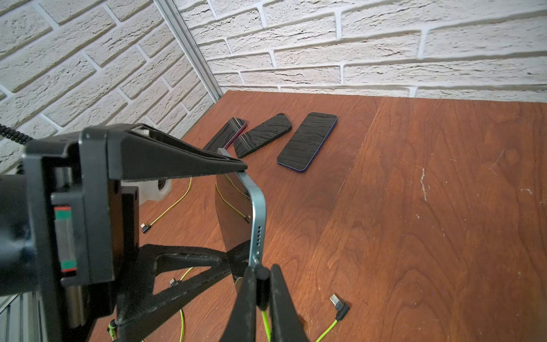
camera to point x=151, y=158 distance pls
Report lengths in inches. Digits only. 3.9
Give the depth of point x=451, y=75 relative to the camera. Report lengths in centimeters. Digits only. 31.9
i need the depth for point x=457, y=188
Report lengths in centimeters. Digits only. 25.3
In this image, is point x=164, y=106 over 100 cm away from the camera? no
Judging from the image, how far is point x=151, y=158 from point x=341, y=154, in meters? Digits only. 0.322
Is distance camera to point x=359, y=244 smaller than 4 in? no
